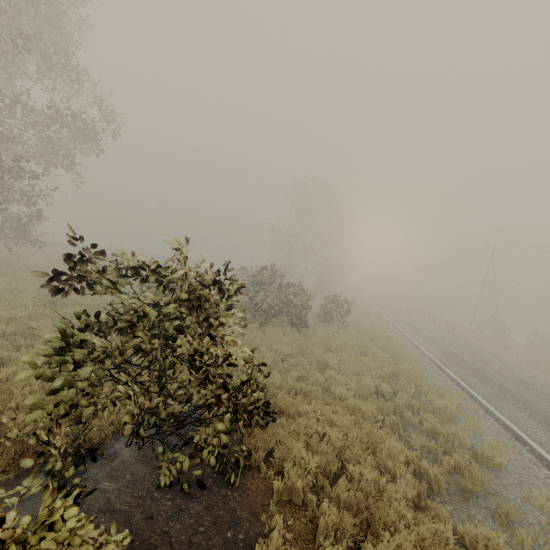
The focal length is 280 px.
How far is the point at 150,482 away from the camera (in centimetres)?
444

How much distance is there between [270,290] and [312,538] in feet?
43.2

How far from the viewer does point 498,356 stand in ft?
69.1

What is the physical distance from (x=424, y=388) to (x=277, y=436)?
723 cm

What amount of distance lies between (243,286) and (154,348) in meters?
1.67

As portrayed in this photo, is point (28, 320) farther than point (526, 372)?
No

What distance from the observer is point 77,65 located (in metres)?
12.9

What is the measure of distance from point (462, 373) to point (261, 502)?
43.7ft

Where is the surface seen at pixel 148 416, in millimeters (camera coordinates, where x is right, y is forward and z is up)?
(-2189, 4750, -2442)

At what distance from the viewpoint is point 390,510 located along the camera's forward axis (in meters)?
4.31

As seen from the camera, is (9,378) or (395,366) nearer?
(9,378)

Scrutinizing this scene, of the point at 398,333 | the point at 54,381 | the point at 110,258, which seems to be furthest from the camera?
the point at 398,333

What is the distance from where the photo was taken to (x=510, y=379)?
14094 millimetres

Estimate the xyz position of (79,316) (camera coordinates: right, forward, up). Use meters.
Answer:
(-2.30, 3.23, -0.49)

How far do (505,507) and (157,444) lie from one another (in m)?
6.75

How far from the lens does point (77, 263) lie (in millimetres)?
3566

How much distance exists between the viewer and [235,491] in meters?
4.57

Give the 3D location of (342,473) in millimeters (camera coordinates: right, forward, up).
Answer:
(1355, 5523, -3979)

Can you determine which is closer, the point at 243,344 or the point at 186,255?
the point at 186,255

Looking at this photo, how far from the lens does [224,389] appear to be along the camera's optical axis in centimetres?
341

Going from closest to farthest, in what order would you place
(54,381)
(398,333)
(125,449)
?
(54,381)
(125,449)
(398,333)
